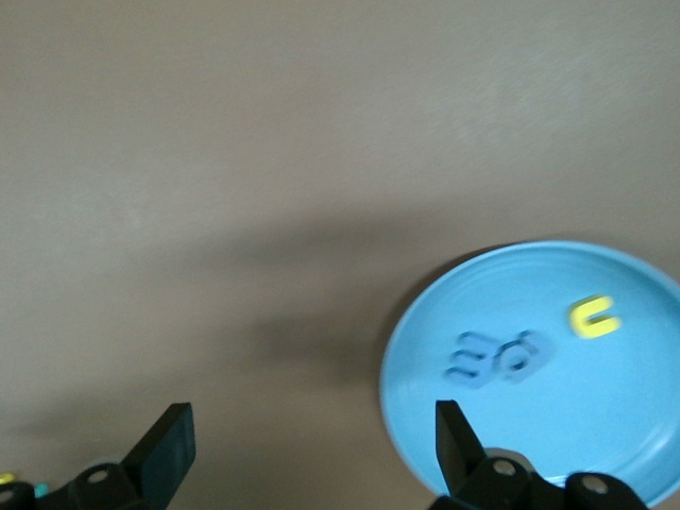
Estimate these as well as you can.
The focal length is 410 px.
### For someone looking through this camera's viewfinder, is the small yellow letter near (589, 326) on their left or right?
Right.

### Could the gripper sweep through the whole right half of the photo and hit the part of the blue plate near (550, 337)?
Yes.

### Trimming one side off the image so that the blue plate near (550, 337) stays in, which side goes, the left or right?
Left.

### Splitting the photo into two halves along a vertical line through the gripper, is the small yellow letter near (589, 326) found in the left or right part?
Right.

